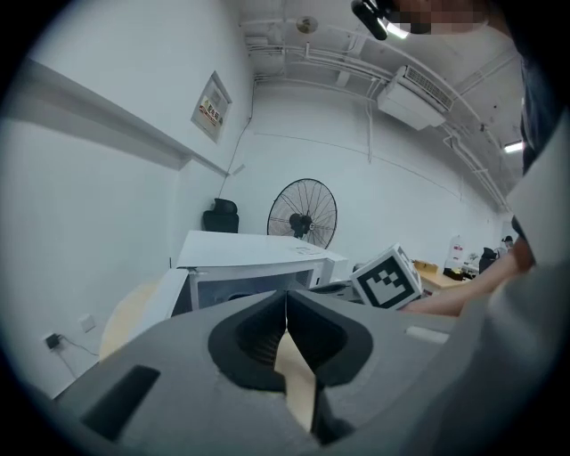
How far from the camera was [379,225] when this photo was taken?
166.7 cm

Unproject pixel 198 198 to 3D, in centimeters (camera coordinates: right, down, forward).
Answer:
(-82.5, -25.5, 113.4)

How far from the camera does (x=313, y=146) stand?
5.254ft

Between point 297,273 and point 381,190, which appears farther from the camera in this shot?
point 381,190

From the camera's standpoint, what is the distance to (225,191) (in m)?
1.545

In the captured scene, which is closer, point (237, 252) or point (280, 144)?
point (237, 252)

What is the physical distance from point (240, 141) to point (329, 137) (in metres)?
1.186

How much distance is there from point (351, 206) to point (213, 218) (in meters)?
1.656

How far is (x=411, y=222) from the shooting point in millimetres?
1659

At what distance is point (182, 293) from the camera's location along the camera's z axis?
12.7 centimetres

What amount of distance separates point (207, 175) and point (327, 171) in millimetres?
1393

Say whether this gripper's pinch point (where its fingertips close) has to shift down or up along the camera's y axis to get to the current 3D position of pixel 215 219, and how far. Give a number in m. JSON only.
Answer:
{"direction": "up", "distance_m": 0.110}

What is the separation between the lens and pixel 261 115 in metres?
1.571

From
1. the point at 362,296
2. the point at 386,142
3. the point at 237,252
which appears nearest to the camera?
the point at 362,296

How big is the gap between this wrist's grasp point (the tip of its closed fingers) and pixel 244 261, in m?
0.164

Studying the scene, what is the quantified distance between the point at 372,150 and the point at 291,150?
116.9 centimetres

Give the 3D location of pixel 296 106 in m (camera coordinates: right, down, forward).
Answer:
(0.153, -1.692, 1.548)

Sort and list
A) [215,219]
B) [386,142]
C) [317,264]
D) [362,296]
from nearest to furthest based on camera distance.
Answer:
[362,296] → [317,264] → [215,219] → [386,142]

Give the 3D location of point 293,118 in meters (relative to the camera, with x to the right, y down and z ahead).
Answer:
(0.112, -1.479, 1.569)

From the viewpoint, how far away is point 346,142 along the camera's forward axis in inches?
62.32

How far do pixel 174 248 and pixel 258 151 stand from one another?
1470mm

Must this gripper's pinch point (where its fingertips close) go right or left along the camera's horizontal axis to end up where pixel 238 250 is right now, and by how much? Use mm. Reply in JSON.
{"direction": "left", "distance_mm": 119}

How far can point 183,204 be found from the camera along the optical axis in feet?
3.165

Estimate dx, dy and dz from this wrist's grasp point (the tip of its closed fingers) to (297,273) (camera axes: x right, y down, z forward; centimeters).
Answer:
(3.1, 9.8, 29.1)

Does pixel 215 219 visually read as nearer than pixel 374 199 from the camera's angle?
Yes

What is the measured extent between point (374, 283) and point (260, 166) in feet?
5.774

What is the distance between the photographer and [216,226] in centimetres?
132.1
